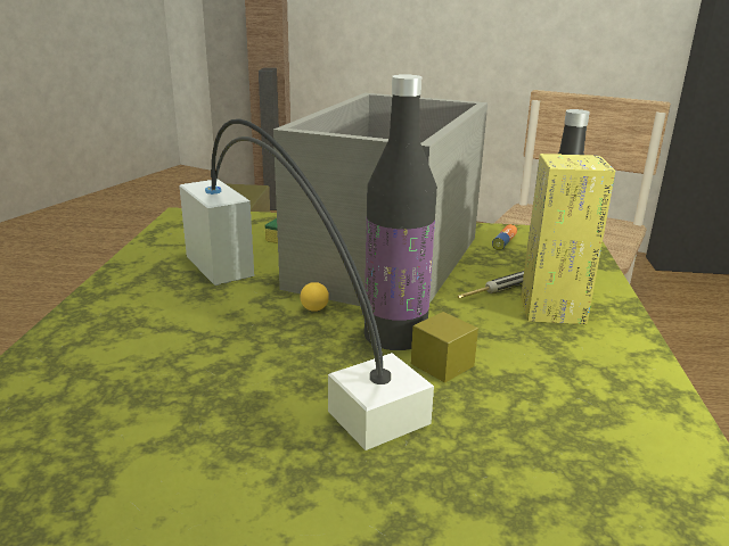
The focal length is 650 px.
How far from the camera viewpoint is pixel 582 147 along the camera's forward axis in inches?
34.81

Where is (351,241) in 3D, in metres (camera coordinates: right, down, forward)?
(-0.017, -0.039, 0.821)

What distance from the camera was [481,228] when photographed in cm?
112.4

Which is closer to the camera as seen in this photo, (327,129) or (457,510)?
(457,510)

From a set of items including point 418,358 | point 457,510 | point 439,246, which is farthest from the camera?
point 439,246

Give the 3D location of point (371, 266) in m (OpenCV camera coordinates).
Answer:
(0.008, -0.007, 0.728)

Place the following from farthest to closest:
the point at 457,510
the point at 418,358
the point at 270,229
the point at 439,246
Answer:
the point at 270,229 → the point at 439,246 → the point at 418,358 → the point at 457,510

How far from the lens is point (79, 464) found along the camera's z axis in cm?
57.0

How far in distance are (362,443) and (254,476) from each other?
0.101 metres

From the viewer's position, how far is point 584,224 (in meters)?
0.766

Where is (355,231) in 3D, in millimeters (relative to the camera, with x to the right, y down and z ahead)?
(-11, -52, 813)

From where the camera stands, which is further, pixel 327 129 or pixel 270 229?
pixel 270 229

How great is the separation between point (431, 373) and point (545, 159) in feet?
0.945

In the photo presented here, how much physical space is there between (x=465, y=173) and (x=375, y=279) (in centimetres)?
28.0

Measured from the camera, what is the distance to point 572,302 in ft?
2.652

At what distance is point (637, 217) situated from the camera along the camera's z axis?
2128 millimetres

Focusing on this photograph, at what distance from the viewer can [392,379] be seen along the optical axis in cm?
61.8

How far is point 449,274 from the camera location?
37.27 inches

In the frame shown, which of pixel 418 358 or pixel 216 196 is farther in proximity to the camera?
pixel 216 196

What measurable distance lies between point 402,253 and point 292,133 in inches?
8.52

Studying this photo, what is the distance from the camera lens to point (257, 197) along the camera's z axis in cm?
233.8

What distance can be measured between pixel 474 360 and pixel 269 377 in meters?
0.225

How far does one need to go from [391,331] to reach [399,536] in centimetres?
27.5
